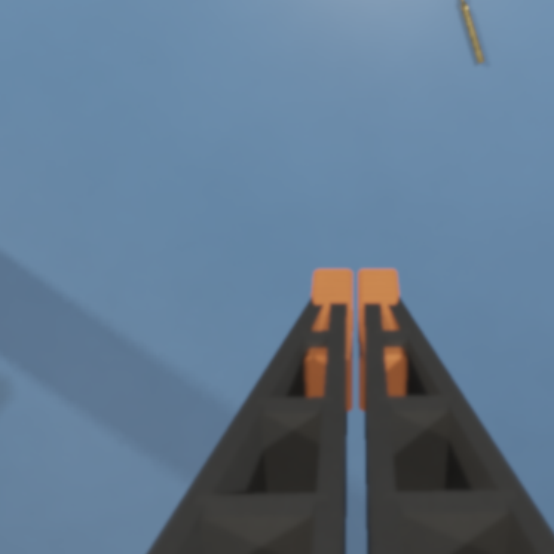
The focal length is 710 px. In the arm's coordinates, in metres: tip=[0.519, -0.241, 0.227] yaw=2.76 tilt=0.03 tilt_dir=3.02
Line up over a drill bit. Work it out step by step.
Drill bit: pixel (464, 3)
Going straight down, the gripper lands at: (342, 36)
Gap right in the picture ≈ 0.058 m
Gap up in the picture ≈ 0.016 m
Picture right, in the arm's axes = (cos(yaw), sin(yaw)) = (cos(2.76), sin(2.76)) = (-0.928, 0.372)
Picture up, in the arm's axes = (-sin(yaw), cos(yaw)) = (-0.372, -0.928)
Move = gap right × picture right + gap up × picture up = 0.058 × (-0.928, 0.372) + 0.016 × (-0.372, -0.928) = (-0.060, 0.007) m
Target = tip + move = (0.519, -0.241) + (-0.060, 0.007) = (0.459, -0.234) m
Length of the move = √((-0.060)² + 0.007²) = 0.060 m
Lined up before moving (within 0.02 m)? 0.060 ≥ 0.02, so no
